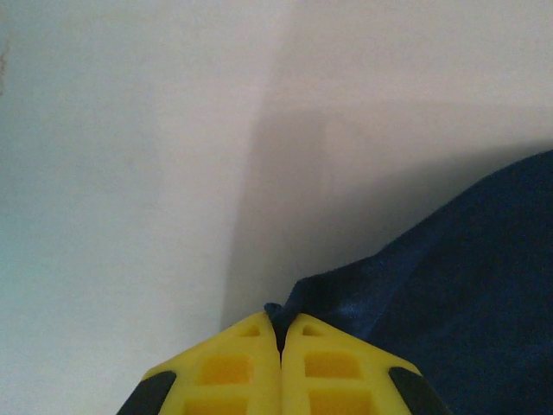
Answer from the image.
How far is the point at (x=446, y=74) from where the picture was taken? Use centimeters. 12.3 cm.
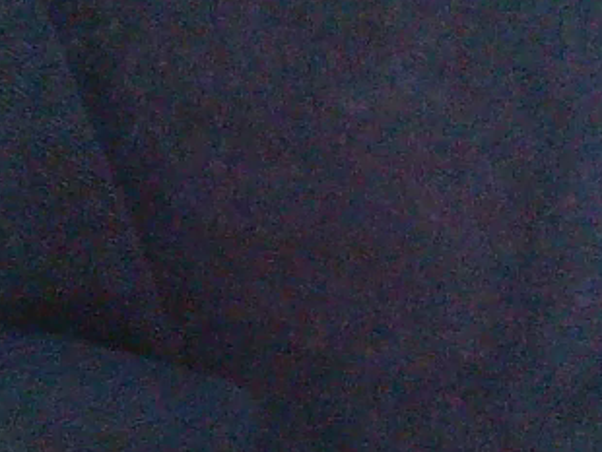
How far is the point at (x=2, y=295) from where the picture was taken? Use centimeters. 9.1 cm.
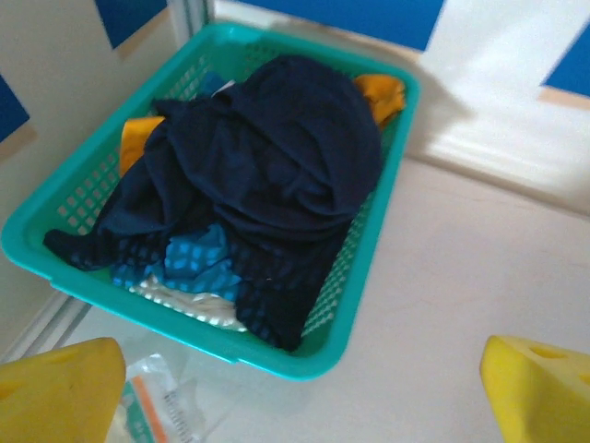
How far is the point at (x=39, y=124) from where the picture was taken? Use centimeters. 30.2 cm.
